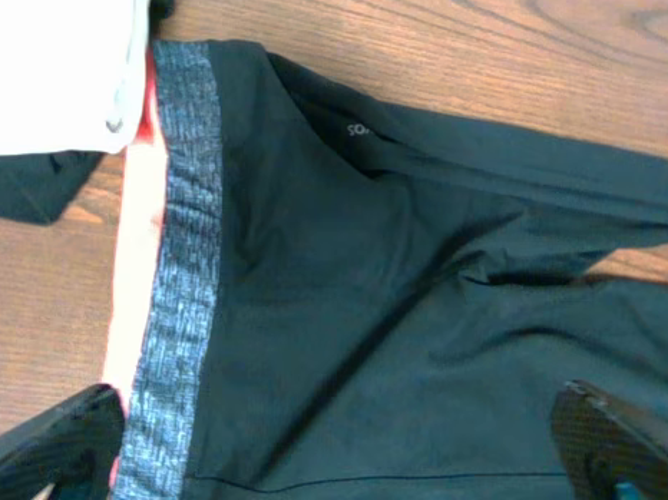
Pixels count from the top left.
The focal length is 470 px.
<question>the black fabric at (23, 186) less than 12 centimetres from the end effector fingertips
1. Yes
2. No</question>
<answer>2. No</answer>
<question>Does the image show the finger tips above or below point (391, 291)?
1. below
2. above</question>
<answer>1. below</answer>
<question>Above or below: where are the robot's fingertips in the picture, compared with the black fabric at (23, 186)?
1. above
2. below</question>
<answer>2. below</answer>
